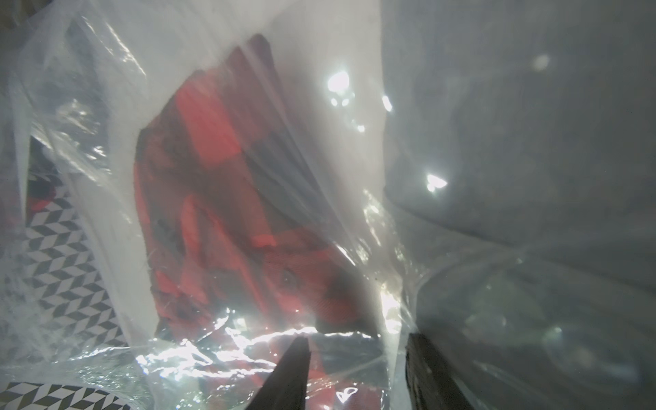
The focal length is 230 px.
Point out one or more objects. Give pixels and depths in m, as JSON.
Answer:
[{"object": "bagged shirt", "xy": [219, 178], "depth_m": 0.123}]

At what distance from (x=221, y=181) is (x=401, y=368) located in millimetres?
123

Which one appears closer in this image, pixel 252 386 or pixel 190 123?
pixel 190 123

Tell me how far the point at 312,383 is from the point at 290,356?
6.5cm

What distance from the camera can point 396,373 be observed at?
10.5 centimetres

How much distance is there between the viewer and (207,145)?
0.393 feet

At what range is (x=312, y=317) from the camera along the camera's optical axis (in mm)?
124

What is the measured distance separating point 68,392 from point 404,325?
2.650ft

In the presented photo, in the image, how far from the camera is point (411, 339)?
0.086 meters

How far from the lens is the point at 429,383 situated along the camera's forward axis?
65mm

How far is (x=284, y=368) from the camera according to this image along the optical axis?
71mm

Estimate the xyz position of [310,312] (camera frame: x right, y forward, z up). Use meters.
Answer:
(-0.010, 0.125, -0.054)

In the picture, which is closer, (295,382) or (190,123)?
(295,382)

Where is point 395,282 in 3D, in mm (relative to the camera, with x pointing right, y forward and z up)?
(29, 100, -31)

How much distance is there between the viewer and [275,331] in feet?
0.455

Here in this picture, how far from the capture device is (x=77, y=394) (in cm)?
51.6

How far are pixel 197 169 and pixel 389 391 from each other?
0.145 meters
